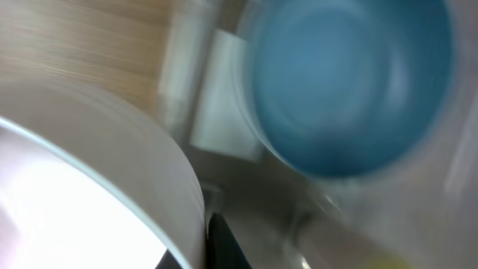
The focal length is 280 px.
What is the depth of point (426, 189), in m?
0.35
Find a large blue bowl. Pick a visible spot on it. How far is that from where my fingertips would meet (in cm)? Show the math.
Where the fingertips would meet: pixel (205, 225), depth ≈ 9.5 cm
Large blue bowl: pixel (348, 79), depth ≈ 28.5 cm
Forward = object depth - fingertip depth = 28.5 - 9.5 = 19.0 cm
Right of the fingertips ≈ 14.7 cm
Down from the fingertips ≈ -8.4 cm
Distance = √(forward² + right² + down²) = √(19.0² + 14.7² + (-8.4)²) = 25.4 cm
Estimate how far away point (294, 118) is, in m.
0.28
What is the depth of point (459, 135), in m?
0.35
